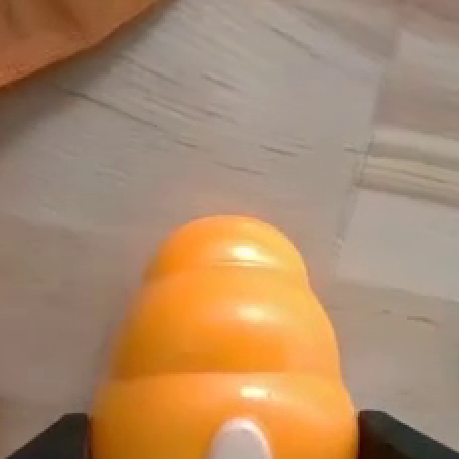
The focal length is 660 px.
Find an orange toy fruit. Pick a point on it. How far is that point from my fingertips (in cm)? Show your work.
Where the fingertips would meet: pixel (234, 439), depth ~ 10.9 cm
Orange toy fruit: pixel (222, 421), depth ~ 9.1 cm
Forward = object depth - fingertip depth = 9.1 - 10.9 = -1.8 cm
Right of the fingertips ~ -0.3 cm
Down from the fingertips ~ -0.6 cm
Distance = sqrt(forward**2 + right**2 + down**2) = sqrt((-1.8)**2 + (-0.3)**2 + (-0.6)**2) = 1.9 cm
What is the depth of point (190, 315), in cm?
9.5
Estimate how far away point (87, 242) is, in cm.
12.0
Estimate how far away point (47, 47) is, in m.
0.102
